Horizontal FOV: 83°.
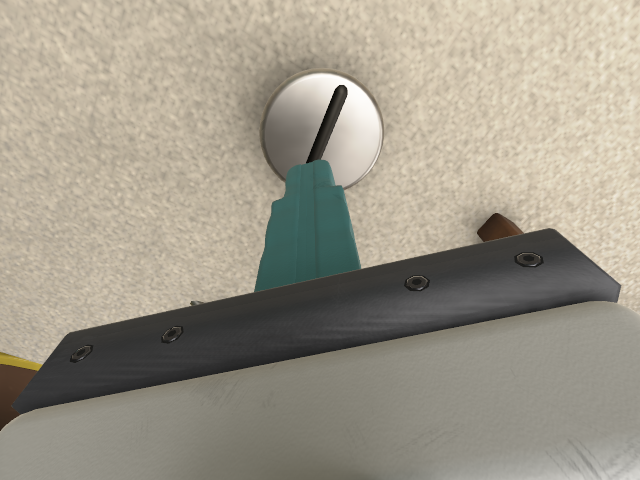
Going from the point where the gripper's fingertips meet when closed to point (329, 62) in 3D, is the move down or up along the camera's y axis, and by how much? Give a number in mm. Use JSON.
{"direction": "up", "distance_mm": 85}

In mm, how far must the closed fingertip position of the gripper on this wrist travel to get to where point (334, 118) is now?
50

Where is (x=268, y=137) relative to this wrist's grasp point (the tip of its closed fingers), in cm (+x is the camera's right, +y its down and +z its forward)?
(-2.7, -3.3, 3.1)

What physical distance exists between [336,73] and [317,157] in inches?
1.89

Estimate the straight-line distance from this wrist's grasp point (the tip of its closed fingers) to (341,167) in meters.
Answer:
0.05

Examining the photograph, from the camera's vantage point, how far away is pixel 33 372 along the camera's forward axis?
1.700ft

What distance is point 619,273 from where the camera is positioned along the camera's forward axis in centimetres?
32.8

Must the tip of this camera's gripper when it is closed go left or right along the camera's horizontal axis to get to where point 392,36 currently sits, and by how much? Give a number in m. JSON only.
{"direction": "right", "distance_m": 0.049}

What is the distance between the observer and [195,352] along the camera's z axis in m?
0.07

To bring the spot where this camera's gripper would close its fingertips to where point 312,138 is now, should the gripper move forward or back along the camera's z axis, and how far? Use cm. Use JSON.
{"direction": "forward", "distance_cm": 3.2}

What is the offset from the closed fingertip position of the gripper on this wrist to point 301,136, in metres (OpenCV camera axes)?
(-0.008, -0.034, 0.032)

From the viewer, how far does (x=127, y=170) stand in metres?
0.27

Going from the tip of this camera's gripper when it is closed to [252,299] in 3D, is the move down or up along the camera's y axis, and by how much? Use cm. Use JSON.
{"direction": "down", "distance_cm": 4.1}

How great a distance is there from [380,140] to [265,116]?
0.07 metres

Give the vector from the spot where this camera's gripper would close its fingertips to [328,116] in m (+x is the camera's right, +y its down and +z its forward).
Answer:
(0.008, -0.043, 0.024)

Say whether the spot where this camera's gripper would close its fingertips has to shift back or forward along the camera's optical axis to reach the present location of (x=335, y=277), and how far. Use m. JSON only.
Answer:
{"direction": "back", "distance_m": 0.107}

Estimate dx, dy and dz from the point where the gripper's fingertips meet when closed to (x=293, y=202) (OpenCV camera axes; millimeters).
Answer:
(-7, 14, -44)

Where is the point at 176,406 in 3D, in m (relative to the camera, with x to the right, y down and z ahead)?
(-0.023, 0.027, 0.057)

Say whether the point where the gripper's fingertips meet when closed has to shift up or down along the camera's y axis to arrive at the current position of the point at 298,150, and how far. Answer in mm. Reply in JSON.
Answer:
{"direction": "up", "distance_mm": 26}

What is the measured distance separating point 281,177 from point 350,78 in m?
0.07
